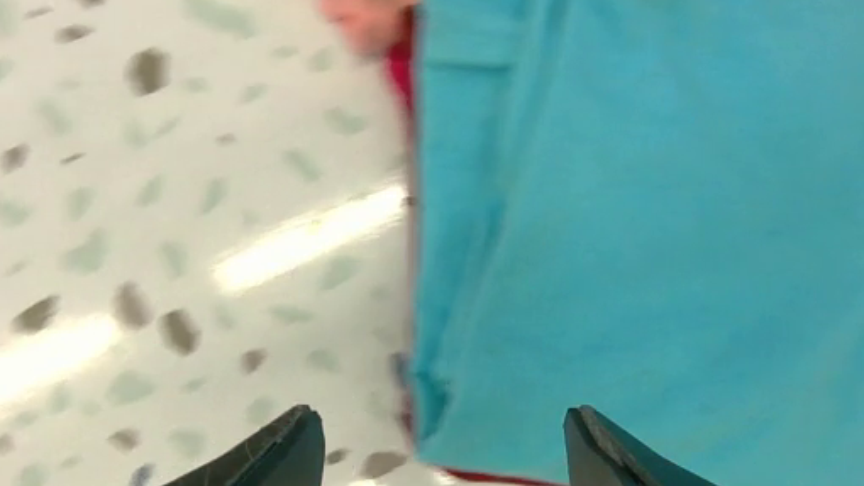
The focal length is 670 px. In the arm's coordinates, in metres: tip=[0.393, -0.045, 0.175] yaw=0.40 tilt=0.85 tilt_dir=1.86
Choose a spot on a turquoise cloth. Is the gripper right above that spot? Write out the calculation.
Turquoise cloth: at (698, 148)
Where the gripper would land: (409, 380)
Offset right in the image ≈ 0.103 m
Offset up in the image ≈ 0.085 m
Image right, in the arm's axes = (cos(yaw), sin(yaw)) = (cos(0.40), sin(0.40)) = (0.921, 0.389)
Image up, in the arm's axes = (-sin(yaw), cos(yaw)) = (-0.389, 0.921)
Move = offset right · image right + offset up · image up = 0.103 · (0.921, 0.389) + 0.085 · (-0.389, 0.921) = (0.062, 0.118) m
Goal = tip + move = (0.393, -0.045) + (0.062, 0.118) = (0.455, 0.073) m
Length of the move = √(0.062² + 0.118²) = 0.133 m
Lined up (within 0.02 m)? 0.133 ≥ 0.02, so no
